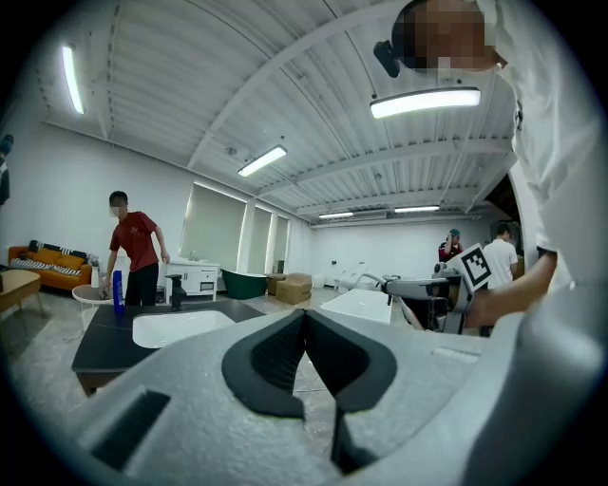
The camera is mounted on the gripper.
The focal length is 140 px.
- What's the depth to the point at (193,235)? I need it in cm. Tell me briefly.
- From the lens, the point at (193,235) is about 283.5 cm away.
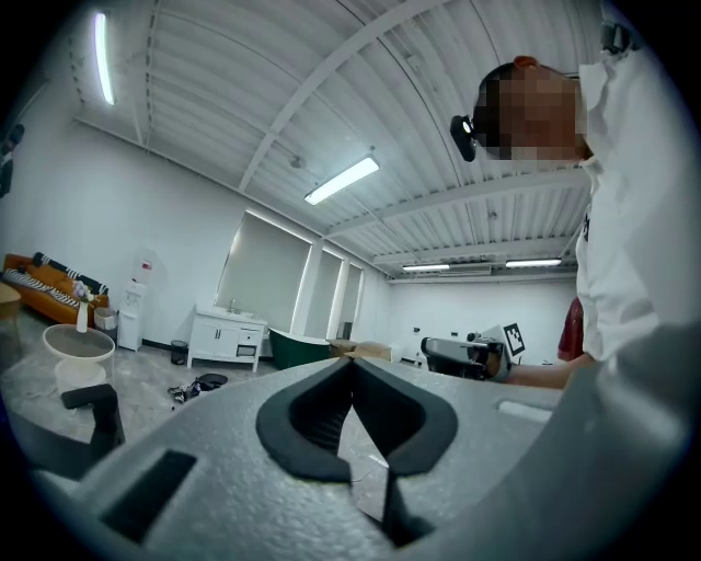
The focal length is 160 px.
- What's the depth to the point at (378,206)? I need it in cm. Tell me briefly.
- From the lens, the point at (378,206) is about 259.9 cm away.
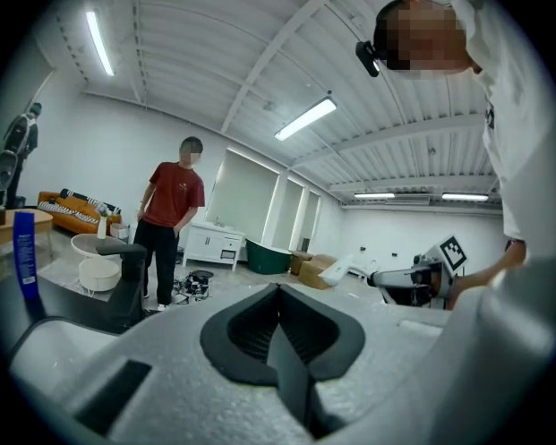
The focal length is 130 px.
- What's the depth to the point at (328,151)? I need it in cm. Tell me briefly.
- From the lens, the point at (328,151) is about 253.1 cm away.
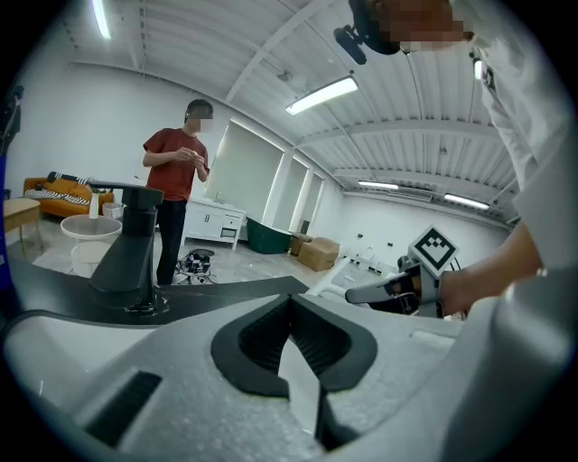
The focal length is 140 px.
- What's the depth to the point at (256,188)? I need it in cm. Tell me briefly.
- From the lens, the point at (256,188) is about 319.3 cm away.
